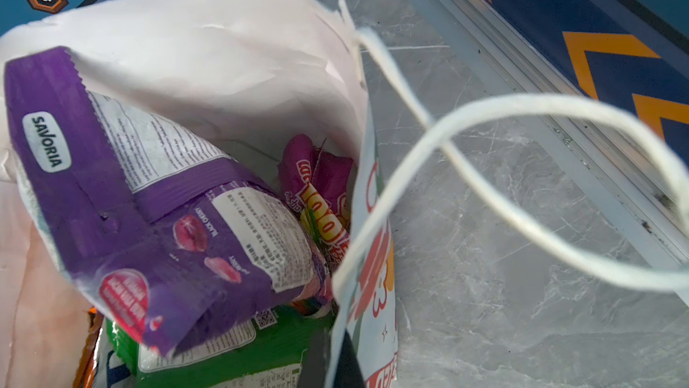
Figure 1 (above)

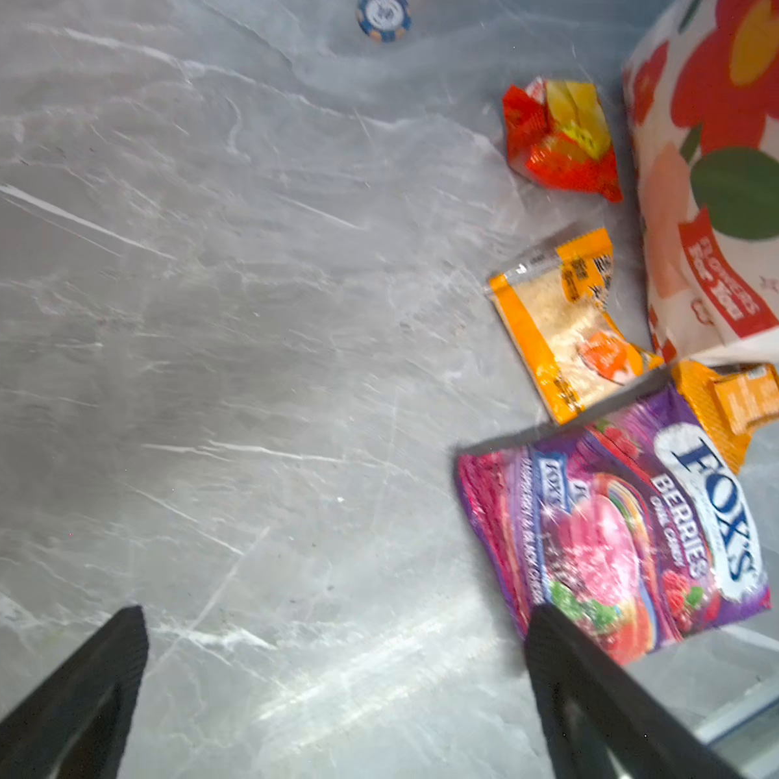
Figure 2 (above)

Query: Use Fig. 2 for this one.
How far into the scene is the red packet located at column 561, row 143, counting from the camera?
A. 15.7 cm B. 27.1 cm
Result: B.
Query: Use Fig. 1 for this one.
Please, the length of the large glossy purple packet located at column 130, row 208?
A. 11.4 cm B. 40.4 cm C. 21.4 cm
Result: A.
